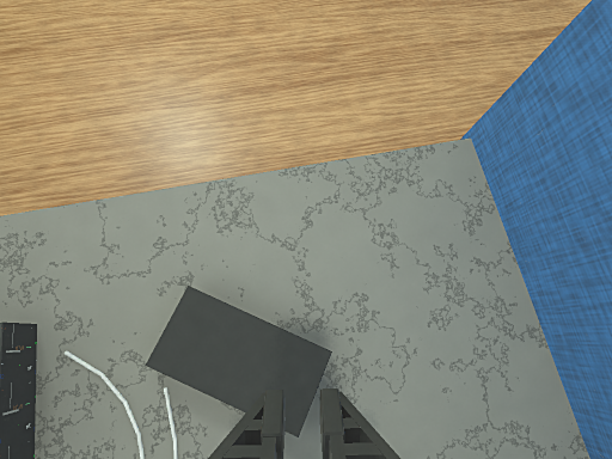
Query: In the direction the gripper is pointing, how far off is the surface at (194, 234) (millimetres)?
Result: That'd be 317 mm.
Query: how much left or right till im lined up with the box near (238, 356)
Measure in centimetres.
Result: 6.3 cm left or so.
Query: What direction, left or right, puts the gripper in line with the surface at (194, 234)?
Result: Left, as far as I can tell.
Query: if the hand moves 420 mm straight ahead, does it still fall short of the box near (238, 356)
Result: No.
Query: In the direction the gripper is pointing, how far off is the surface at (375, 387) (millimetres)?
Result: 231 mm.
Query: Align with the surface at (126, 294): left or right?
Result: Left, that's it.
